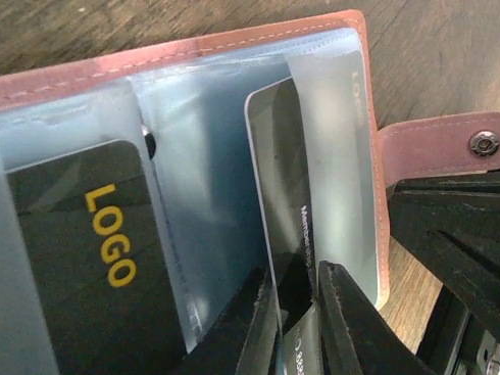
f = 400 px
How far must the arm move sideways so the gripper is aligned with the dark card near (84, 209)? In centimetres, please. I'd say 3.2 centimetres to the left.
